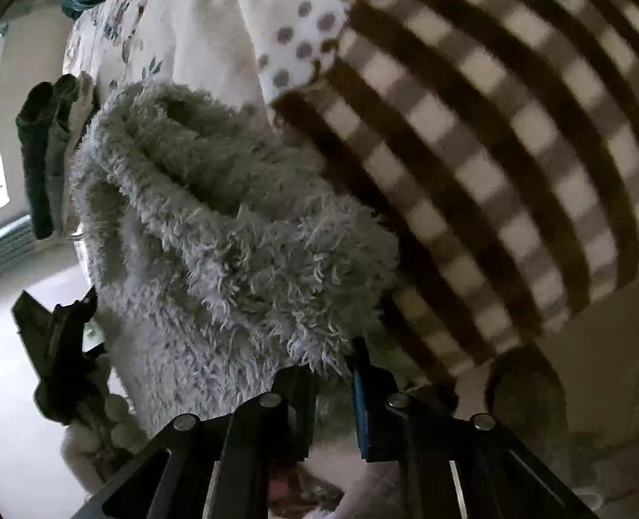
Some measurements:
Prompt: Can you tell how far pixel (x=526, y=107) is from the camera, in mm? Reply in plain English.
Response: Estimated at 77 millimeters.

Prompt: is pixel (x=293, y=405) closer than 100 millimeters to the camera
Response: Yes

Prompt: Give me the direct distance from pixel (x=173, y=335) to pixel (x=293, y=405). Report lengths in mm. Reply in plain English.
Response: Somewhere around 93 millimeters.

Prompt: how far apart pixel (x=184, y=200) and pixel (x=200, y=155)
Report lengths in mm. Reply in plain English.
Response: Estimated: 26 millimeters.

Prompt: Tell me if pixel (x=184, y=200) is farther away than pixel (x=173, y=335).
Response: No

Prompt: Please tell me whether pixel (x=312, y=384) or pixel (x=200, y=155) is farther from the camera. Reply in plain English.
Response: Pixel (x=200, y=155) lies farther out.

